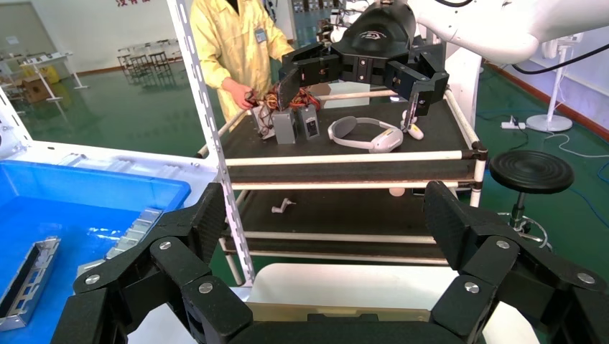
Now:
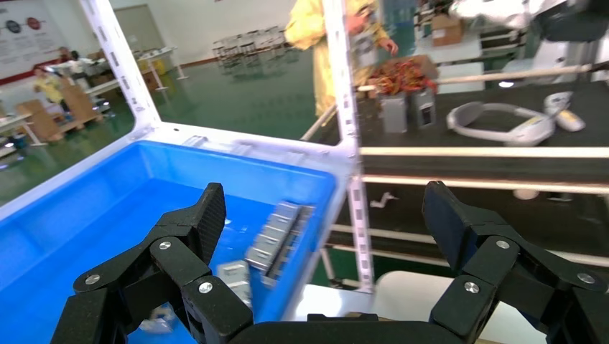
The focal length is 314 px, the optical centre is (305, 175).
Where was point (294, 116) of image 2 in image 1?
hidden
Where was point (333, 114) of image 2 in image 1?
[233, 127]
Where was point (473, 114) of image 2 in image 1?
[349, 126]
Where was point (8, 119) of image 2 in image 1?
out of view
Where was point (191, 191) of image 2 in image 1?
[62, 205]
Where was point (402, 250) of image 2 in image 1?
[299, 248]
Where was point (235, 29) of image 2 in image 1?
[142, 37]
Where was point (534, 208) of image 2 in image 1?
[401, 202]
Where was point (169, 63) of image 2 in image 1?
[63, 70]
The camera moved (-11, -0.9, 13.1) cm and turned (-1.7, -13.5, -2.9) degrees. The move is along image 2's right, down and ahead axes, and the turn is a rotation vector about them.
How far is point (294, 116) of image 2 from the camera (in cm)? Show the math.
Match in image 1: hidden, so can't triangulate
Depth: about 401.5 cm
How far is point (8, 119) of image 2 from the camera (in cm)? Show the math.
Match in image 1: out of view, so can't triangulate
Depth: about 391.7 cm
